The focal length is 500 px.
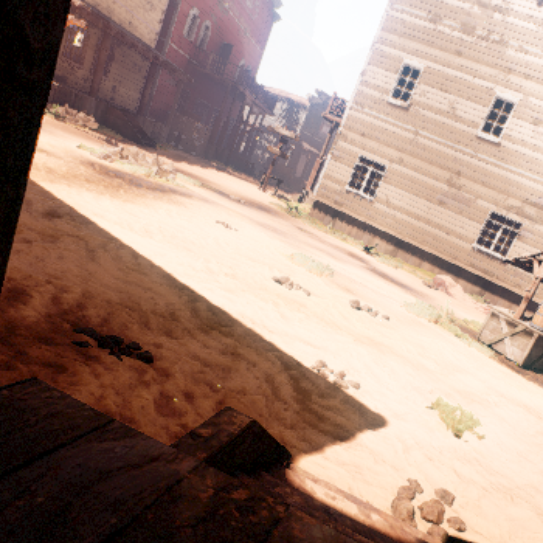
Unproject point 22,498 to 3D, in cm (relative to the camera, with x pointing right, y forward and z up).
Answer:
(-47, 100, -44)

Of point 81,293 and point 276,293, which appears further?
point 276,293

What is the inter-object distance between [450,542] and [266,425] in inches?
58.0

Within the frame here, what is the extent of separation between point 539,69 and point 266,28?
1166 inches

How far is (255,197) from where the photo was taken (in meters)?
21.5

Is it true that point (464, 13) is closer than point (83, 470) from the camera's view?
No

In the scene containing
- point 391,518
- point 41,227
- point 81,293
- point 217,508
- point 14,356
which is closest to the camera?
point 217,508

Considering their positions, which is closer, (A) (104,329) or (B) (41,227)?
(A) (104,329)

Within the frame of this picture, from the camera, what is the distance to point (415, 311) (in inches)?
381

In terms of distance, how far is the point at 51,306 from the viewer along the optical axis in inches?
162

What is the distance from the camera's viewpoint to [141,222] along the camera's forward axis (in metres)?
8.30

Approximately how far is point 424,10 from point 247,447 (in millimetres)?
22095

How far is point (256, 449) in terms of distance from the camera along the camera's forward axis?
2002mm

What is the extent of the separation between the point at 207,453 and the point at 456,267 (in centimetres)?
1935

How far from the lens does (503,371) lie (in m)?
7.75

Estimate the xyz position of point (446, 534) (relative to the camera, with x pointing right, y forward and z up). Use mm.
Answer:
(1007, 2600, -1534)

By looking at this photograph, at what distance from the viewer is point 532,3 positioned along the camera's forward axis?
18035 millimetres

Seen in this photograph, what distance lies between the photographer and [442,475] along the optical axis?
3.49 m

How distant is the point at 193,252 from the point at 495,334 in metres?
6.39

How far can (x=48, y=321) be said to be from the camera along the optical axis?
3.76 m

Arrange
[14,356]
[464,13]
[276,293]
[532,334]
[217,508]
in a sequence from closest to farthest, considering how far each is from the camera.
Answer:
1. [217,508]
2. [14,356]
3. [276,293]
4. [532,334]
5. [464,13]

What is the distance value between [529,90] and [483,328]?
12.2m

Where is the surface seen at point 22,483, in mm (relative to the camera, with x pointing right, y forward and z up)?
(-485, 1044, -427)
